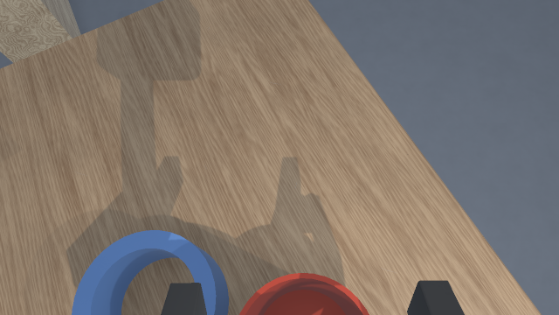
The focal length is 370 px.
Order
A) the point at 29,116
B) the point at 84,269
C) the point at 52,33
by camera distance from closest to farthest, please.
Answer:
1. the point at 84,269
2. the point at 29,116
3. the point at 52,33

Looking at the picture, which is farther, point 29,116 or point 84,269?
point 29,116

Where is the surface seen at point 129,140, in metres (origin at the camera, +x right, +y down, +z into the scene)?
(-0.149, -0.017, 0.371)

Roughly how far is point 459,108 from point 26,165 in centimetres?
122.8

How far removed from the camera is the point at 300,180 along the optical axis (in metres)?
0.34

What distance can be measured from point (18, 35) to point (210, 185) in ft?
4.07

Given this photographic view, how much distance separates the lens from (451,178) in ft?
3.77

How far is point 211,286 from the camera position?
0.27 meters

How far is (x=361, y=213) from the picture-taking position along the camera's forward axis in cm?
32.7

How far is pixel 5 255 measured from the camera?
333 millimetres

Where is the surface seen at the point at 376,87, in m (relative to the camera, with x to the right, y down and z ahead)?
(0.337, -0.243, 1.295)

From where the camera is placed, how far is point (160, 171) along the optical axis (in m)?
0.36

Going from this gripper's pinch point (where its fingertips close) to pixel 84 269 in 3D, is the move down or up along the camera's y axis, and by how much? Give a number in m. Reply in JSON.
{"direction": "down", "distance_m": 0.053}

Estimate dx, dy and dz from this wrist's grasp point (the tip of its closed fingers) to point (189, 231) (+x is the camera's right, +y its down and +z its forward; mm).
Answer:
(-88, 22, 216)

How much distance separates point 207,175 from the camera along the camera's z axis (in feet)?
1.15

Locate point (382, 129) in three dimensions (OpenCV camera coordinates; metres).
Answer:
(0.098, -0.027, 0.358)

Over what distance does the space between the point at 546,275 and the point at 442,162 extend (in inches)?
15.96

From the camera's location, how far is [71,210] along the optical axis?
1.136 ft

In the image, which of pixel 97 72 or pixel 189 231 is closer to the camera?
pixel 189 231

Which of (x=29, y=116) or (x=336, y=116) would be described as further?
(x=29, y=116)

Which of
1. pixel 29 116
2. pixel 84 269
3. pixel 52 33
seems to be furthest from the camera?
pixel 52 33

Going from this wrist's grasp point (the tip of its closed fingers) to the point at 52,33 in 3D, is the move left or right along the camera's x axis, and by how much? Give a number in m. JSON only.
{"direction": "left", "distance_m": 0.773}

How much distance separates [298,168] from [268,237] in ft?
0.23

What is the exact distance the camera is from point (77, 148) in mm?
372

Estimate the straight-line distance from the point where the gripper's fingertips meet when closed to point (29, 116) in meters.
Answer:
0.40

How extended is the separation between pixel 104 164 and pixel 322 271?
9.04 inches

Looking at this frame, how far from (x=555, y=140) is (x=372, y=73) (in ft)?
1.99
